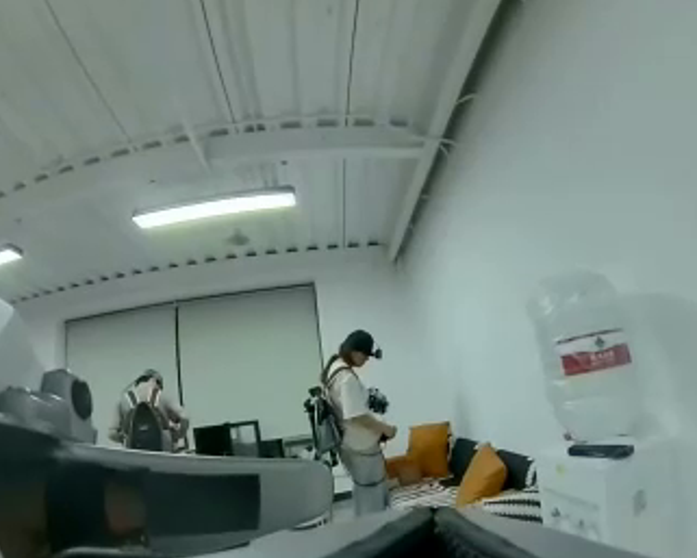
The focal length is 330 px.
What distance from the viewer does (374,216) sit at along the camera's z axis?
337.4 centimetres

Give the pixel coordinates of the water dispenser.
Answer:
(606, 478)

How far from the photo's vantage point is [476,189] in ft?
5.906

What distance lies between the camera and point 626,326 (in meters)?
0.664

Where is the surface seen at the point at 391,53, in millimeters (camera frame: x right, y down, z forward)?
(175, -1268, 1722)

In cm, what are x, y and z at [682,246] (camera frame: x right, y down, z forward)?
(80.9, -13.1, 55.6)

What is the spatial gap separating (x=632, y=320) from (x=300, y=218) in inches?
116.51

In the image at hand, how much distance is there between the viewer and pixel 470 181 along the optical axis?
1.881 m

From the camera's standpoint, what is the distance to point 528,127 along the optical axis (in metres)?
1.246

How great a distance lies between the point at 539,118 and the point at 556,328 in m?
0.939

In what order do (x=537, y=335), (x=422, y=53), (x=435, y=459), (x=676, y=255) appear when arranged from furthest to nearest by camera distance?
1. (x=435, y=459)
2. (x=422, y=53)
3. (x=537, y=335)
4. (x=676, y=255)

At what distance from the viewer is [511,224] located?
1.453m

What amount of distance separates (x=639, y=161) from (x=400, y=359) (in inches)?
119.08

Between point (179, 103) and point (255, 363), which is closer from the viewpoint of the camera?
point (179, 103)

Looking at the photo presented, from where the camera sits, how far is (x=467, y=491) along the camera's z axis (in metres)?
1.280

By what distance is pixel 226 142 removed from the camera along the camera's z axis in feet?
7.135

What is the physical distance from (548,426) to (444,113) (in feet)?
6.078

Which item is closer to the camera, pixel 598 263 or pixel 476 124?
pixel 598 263
